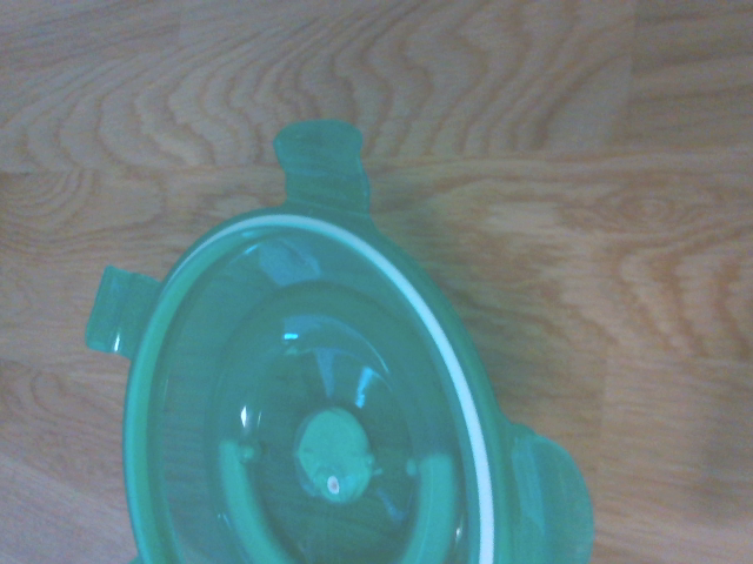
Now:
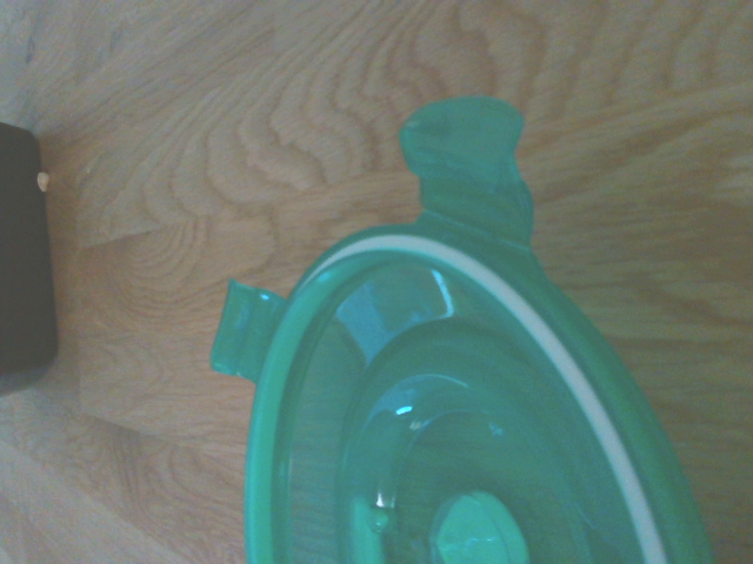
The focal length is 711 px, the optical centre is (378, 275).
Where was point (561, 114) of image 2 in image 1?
[397, 153]
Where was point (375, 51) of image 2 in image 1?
[267, 70]
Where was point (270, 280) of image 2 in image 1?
[153, 235]
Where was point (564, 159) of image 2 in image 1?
[395, 184]
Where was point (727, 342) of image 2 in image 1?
[476, 319]
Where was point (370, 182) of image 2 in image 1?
[251, 171]
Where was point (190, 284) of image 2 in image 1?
[69, 227]
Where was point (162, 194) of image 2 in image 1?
[48, 141]
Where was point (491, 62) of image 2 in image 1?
[354, 104]
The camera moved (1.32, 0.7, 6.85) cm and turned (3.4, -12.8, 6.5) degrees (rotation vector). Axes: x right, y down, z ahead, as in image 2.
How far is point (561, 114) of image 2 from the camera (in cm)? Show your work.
In image 1: (397, 153)
Lens distortion: small
Without the rotation = (397, 153) rotated by (-3.4, 12.8, -6.5) degrees = (546, 183)
Parallax in y = 183 - 114 = 69 px
Pixels from centre = 183 - 275 = -92 px
Depth = (focal length * move down - pixels from centre * move ahead) / parallax = (711 * 0.7 - (-92) * 6.85) / 69 = (497.7 - (-630.2)) / 69 = 1127.9 / 69 = 16.3 cm
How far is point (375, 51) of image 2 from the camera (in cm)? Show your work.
In image 1: (267, 70)
Lens distortion: small
Without the rotation = (267, 70) rotated by (-3.4, 12.8, -6.5) degrees = (407, 122)
Parallax in y = 122 - 51 = 71 px
Pixels from centre = 122 - 275 = -153 px
Depth = (focal length * move down - pixels from centre * move ahead) / parallax = (711 * 0.7 - (-153) * 6.85) / 71 = (497.7 - (-1048.05)) / 71 = 1545.75 / 71 = 21.8 cm
